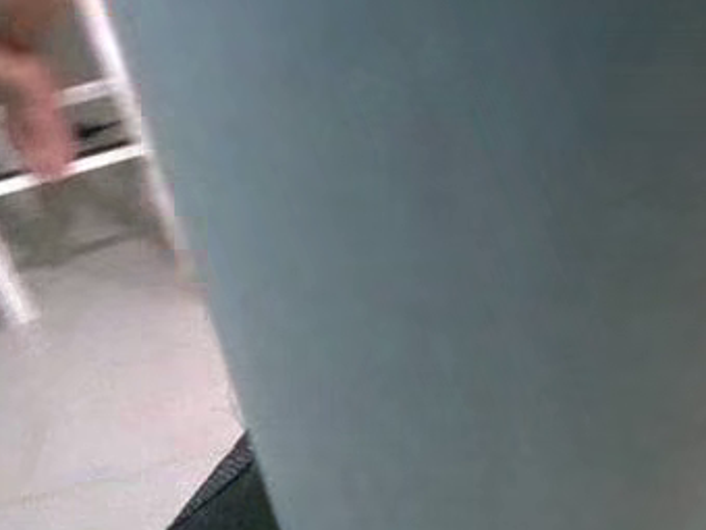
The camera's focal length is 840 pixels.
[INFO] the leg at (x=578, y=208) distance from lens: 4.0 cm
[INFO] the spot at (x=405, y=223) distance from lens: 4.3 cm
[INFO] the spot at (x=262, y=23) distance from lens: 4.1 cm
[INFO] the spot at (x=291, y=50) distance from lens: 4.1 cm
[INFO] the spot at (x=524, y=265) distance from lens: 4.2 cm
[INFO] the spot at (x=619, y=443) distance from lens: 4.6 cm
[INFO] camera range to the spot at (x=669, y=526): 4.9 cm
